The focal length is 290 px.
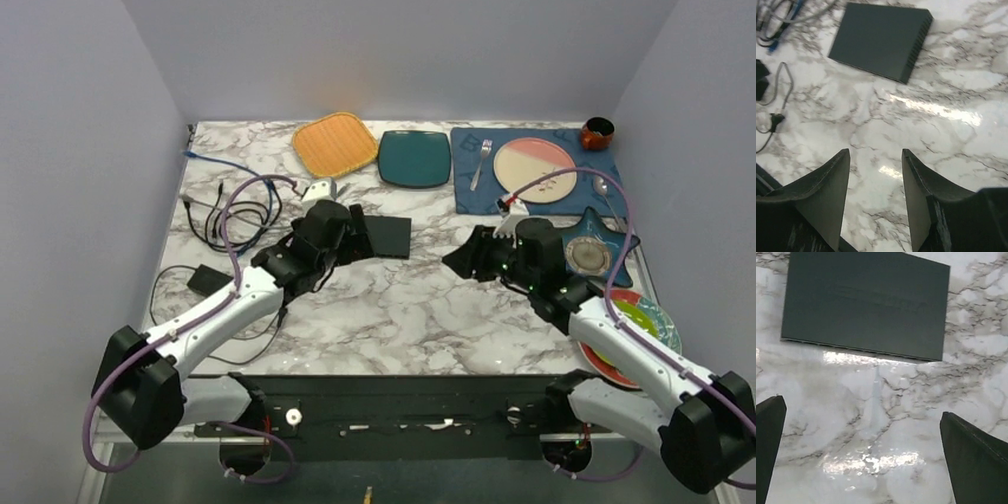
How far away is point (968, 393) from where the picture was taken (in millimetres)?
342

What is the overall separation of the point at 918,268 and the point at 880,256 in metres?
0.041

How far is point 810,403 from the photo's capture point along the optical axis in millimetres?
273

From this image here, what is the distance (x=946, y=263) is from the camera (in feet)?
1.092

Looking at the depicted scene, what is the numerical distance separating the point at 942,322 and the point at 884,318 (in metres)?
0.063

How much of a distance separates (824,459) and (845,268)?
177 millimetres

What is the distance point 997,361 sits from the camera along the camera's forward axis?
35.9 centimetres

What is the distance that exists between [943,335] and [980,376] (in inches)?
3.25

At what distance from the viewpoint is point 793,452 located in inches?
10.49

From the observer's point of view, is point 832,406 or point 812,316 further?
point 832,406

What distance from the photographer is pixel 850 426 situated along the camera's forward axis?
288 millimetres

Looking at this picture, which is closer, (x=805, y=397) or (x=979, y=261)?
(x=805, y=397)

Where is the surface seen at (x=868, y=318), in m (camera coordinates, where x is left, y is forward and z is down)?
(0.012, 0.270, -0.054)

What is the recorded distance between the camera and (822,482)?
276 mm

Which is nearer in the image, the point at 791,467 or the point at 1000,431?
the point at 791,467

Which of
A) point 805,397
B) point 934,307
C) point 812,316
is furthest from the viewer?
point 934,307

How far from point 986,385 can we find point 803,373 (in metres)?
0.213

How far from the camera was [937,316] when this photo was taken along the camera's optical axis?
298mm

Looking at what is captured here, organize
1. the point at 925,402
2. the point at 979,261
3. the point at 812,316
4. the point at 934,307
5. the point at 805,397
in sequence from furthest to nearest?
the point at 979,261 > the point at 925,402 > the point at 934,307 > the point at 805,397 > the point at 812,316

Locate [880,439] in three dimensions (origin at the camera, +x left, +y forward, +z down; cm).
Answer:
(0.1, 30.0, 6.3)

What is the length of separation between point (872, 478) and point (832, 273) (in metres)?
0.200

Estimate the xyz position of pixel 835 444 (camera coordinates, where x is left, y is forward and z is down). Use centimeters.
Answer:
(4.5, 28.2, 6.4)

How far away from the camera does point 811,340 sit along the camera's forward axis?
0.816 ft
